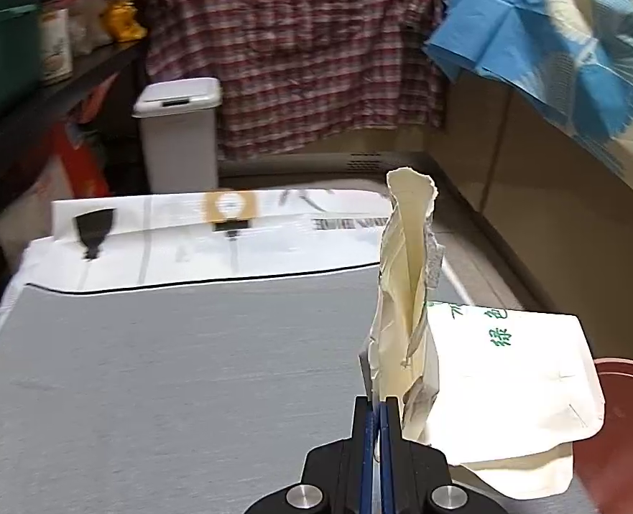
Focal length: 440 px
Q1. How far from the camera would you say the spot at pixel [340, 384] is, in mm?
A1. around 322 mm

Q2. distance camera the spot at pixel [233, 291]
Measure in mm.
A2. around 408 mm

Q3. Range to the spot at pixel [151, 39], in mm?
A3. around 983 mm

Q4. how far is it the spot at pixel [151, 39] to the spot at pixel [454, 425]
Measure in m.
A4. around 1.150 m

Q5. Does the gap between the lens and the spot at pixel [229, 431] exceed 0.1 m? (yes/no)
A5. yes

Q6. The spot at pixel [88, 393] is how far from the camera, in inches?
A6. around 11.8 in

